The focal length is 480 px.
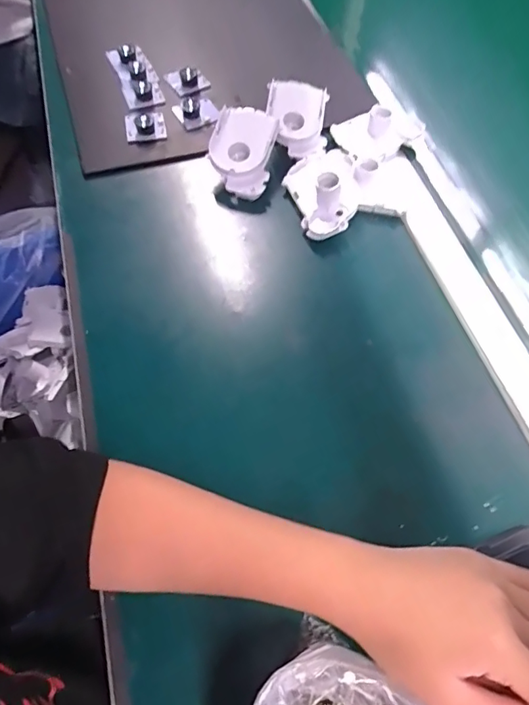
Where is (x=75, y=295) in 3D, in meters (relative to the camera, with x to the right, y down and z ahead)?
(-0.181, -0.055, 0.469)

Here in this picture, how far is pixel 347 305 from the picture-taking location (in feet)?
1.513

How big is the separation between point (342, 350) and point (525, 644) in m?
0.274

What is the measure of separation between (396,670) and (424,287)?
342mm

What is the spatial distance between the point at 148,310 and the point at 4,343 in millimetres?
384

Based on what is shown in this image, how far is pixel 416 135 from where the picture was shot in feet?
1.807

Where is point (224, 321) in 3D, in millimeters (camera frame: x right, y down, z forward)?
(-38, -30, 463)

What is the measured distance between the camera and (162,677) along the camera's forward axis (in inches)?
12.12

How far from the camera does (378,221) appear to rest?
500 mm

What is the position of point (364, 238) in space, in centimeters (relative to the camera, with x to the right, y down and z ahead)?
(10.2, -11.7, 48.9)

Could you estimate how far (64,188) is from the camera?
539mm

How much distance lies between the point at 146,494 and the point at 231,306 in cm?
21.2

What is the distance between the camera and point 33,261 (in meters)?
0.670

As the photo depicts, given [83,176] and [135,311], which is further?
[83,176]

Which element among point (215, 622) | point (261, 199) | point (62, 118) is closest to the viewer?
point (215, 622)

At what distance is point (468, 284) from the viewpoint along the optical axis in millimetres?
485

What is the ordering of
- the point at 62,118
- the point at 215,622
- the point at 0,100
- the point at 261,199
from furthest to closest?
the point at 0,100 → the point at 62,118 → the point at 261,199 → the point at 215,622

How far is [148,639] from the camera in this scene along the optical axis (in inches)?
12.43

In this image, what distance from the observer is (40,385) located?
69.3 centimetres

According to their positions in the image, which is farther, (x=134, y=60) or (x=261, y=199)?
(x=134, y=60)

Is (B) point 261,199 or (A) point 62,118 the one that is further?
(A) point 62,118

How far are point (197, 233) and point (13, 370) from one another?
43.4 centimetres

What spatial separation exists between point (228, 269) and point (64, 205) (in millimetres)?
203
